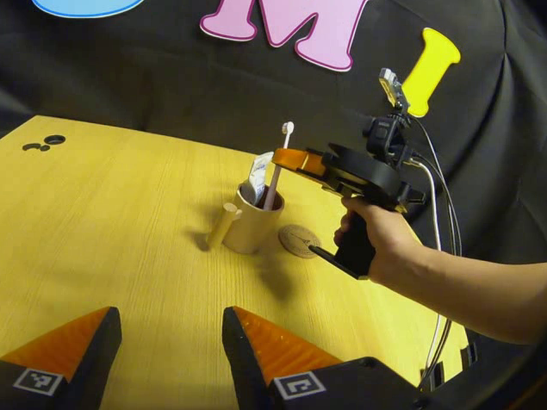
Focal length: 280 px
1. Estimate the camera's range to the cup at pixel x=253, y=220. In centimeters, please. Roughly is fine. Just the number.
40
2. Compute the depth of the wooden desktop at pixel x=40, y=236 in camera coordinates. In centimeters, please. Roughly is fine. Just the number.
28
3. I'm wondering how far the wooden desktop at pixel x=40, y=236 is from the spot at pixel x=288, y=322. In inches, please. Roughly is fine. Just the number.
15
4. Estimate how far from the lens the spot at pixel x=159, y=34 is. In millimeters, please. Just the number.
444
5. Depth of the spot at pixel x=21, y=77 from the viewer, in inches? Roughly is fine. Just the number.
15
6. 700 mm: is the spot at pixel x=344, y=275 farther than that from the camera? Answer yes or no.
no
